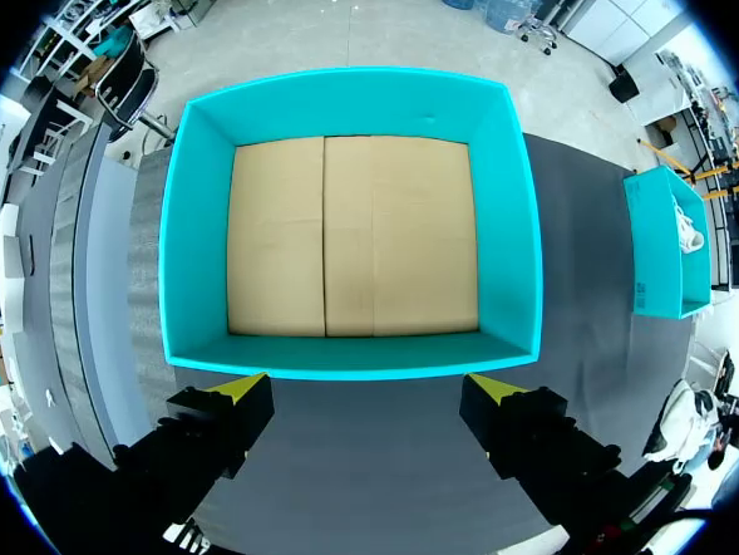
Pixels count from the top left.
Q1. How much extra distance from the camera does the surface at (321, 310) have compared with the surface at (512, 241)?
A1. Around 9 cm.

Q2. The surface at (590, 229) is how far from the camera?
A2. Around 35 cm.

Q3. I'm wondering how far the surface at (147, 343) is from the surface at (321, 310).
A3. Around 35 cm.

